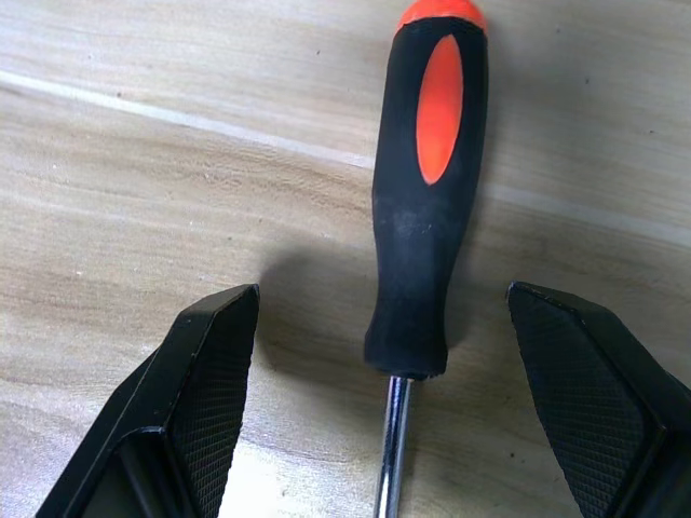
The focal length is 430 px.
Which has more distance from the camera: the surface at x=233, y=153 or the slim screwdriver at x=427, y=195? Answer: The surface at x=233, y=153 is farther.
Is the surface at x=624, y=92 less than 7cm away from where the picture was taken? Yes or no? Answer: no
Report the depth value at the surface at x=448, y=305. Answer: Depth: 10.7cm.
